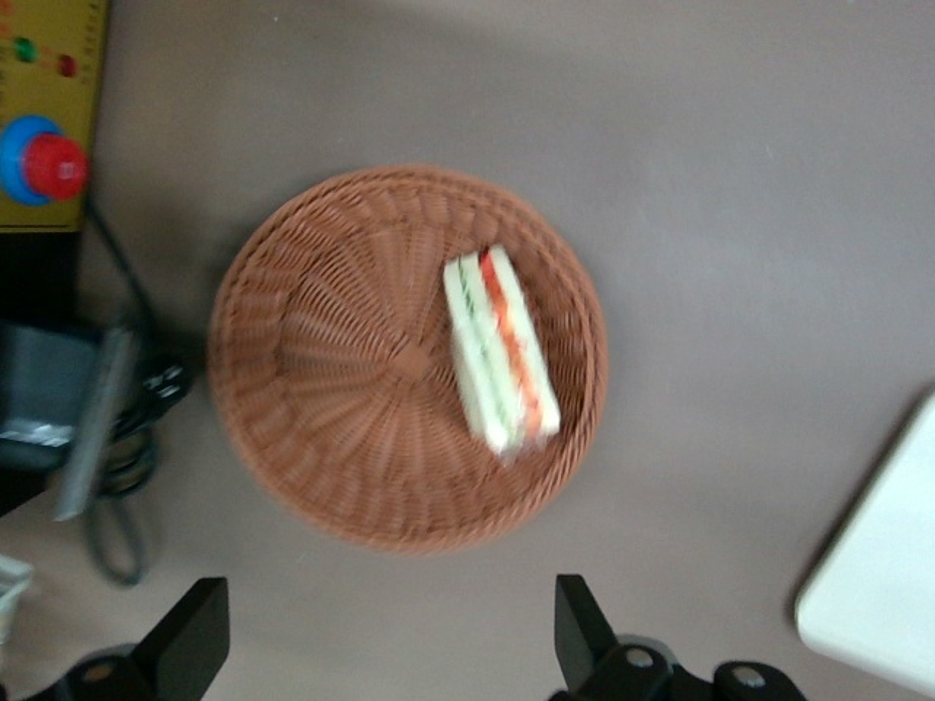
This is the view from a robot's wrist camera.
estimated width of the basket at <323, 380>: 29.0 cm
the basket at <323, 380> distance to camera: 44.6 cm
